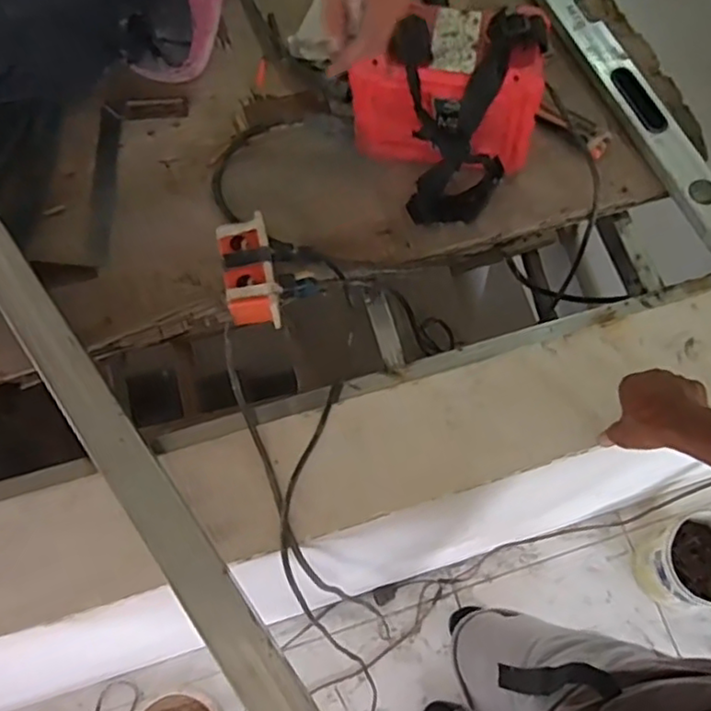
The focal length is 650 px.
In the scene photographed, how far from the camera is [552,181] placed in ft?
2.685

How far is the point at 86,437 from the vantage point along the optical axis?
67.7 cm

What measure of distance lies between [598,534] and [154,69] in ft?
3.848

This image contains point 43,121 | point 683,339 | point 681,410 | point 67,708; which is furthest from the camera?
point 67,708

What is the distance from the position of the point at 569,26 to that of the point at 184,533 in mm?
807

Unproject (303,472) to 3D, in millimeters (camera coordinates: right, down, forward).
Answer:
(-52, 126, 682)

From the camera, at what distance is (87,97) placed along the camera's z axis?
90.6 centimetres

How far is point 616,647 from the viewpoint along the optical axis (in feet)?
1.914

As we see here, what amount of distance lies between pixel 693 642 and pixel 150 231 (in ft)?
4.120

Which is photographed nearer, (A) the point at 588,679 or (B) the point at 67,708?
(A) the point at 588,679

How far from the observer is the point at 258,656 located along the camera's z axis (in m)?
0.577

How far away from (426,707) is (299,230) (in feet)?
3.117

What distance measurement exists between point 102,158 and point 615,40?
2.251ft

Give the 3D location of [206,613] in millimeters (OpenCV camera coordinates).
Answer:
(-134, 240, 596)

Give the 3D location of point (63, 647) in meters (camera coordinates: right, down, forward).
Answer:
(-0.611, 0.627, 1.394)

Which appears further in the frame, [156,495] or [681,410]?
[156,495]

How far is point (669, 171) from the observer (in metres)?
0.785

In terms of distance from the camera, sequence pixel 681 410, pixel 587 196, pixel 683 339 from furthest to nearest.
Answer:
pixel 587 196 → pixel 683 339 → pixel 681 410

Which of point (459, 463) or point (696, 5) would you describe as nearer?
point (459, 463)

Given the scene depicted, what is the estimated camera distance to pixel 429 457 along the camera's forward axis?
0.694 metres

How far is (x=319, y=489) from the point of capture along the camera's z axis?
0.677m

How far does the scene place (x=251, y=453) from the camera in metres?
0.709

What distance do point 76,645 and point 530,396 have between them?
118.5 centimetres
